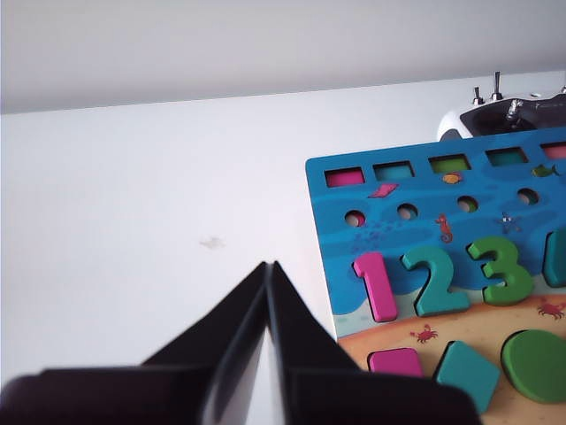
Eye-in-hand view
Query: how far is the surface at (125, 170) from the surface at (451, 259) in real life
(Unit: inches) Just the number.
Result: 12.7
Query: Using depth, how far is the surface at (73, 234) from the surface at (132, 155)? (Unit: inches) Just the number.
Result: 4.9
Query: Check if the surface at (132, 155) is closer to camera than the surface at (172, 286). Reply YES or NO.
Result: NO
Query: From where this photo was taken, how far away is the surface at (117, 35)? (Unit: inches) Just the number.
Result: 17.4
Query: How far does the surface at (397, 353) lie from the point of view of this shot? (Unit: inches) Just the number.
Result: 7.8
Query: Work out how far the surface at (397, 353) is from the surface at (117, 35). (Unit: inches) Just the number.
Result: 17.0
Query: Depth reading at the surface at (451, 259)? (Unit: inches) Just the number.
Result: 9.0
